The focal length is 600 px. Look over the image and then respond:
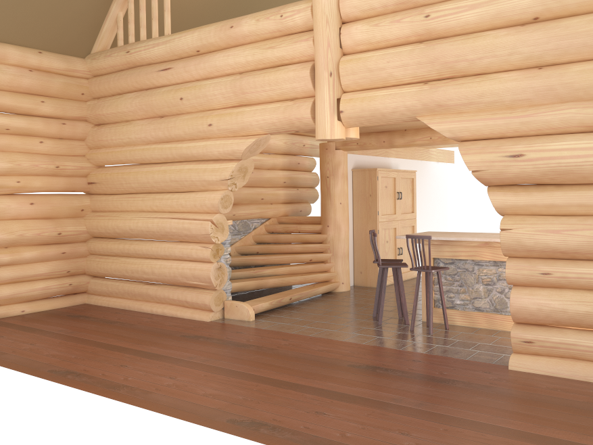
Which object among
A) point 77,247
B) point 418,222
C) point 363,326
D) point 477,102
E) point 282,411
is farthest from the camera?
point 418,222

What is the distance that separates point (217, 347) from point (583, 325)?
4.18 meters

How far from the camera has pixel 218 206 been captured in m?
9.02

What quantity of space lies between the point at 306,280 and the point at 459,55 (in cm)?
555

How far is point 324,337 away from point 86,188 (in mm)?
5544

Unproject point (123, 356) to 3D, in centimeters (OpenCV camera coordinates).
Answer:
(-205, 159, 717)

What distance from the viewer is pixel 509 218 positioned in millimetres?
6439

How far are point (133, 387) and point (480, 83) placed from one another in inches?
190

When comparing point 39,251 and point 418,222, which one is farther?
point 418,222

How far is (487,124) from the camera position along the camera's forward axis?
650 cm

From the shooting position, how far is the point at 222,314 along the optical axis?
934cm

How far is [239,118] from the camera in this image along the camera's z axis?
8.57m

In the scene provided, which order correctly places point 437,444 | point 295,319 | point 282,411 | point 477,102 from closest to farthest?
point 437,444 < point 282,411 < point 477,102 < point 295,319

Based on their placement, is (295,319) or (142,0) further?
(142,0)

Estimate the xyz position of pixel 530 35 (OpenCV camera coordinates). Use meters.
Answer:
(2.43, -1.94, 6.16)

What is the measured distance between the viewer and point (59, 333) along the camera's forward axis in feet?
27.9

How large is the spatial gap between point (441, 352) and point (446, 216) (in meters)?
9.75

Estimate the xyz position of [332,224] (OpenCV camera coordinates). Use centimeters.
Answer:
(70, 5, 1167)

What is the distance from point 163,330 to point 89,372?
6.67 feet

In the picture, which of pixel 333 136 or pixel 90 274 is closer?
pixel 333 136

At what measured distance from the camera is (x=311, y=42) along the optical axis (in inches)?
309

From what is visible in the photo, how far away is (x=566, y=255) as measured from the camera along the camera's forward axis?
20.1 feet

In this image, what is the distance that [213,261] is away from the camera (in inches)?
358
